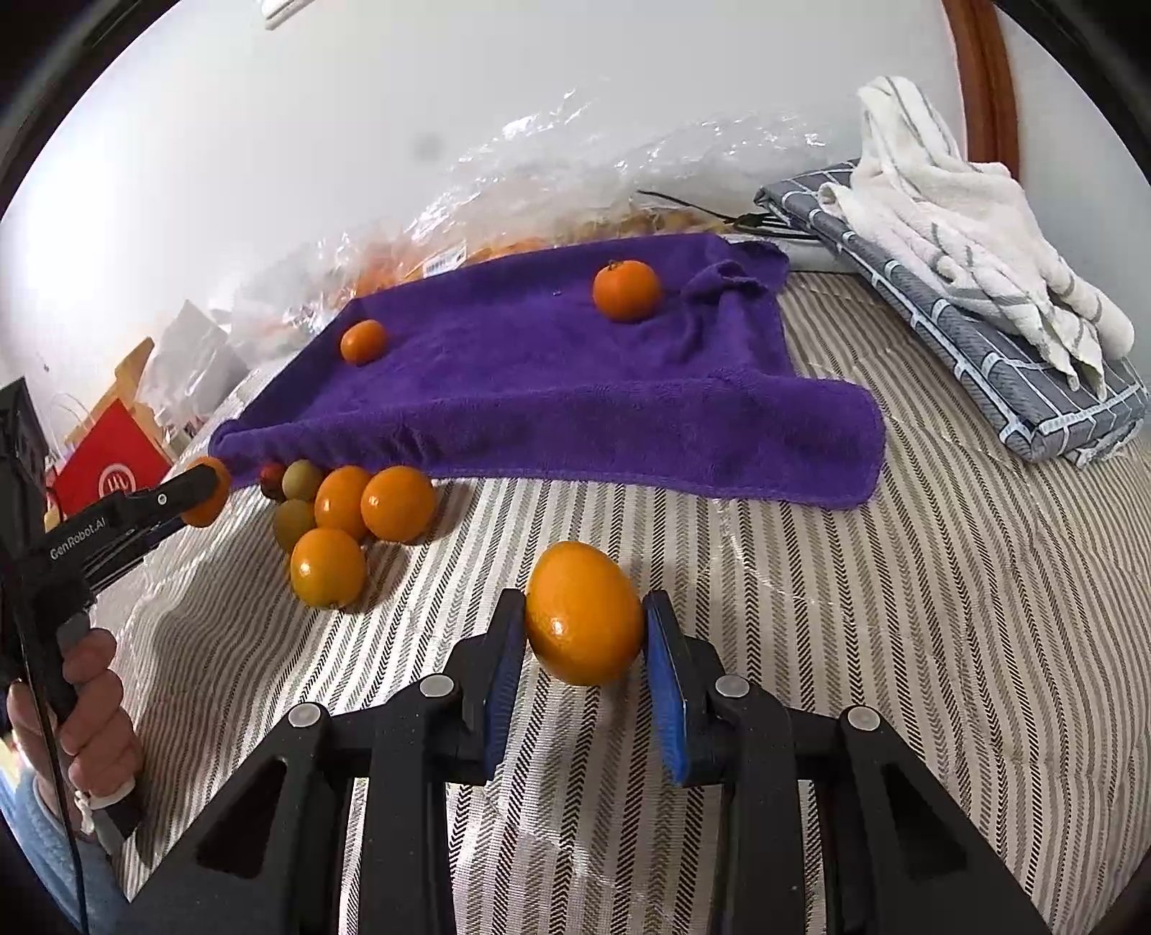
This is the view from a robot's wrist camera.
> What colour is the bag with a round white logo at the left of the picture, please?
Red
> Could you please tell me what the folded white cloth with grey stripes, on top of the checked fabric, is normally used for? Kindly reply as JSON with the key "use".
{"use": "drying or wiping things"}
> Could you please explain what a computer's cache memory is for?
Cache memory keeps frequently used data close to the processor so it can be accessed more quickly.
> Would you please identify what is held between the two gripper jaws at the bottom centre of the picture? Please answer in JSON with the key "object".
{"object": "orange citrus fruit"}
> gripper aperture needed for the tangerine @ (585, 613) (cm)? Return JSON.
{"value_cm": 3.0}
